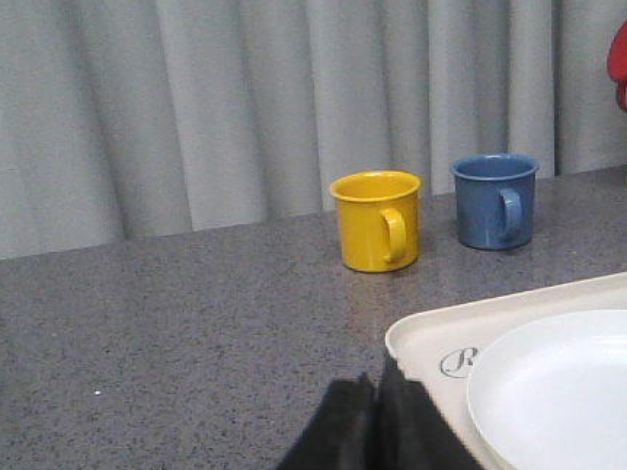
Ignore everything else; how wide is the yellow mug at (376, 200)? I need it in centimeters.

Approximately 6.8 cm

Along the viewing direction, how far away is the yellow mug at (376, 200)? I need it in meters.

Approximately 0.575 m

